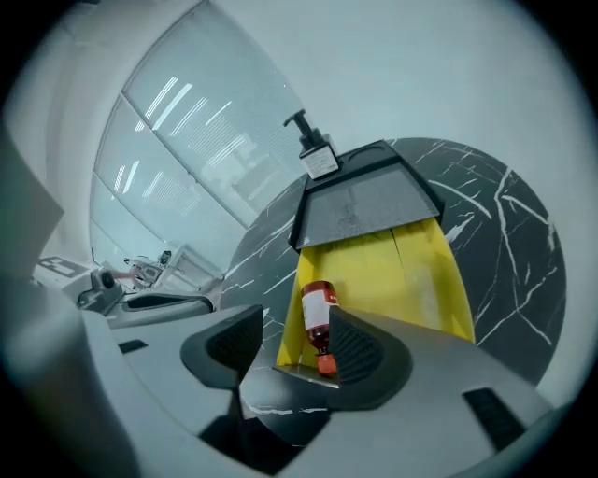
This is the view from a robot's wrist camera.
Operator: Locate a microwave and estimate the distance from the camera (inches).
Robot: I can't see the microwave here.
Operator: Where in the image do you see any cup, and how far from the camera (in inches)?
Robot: No cup in view, so I can't say.
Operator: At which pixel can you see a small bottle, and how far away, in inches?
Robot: (318,317), 6 inches
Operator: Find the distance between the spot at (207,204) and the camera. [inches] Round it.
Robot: ~52 inches
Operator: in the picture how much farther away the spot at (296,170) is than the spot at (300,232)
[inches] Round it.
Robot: ~38 inches
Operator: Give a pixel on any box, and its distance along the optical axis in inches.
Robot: (401,272), 6 inches
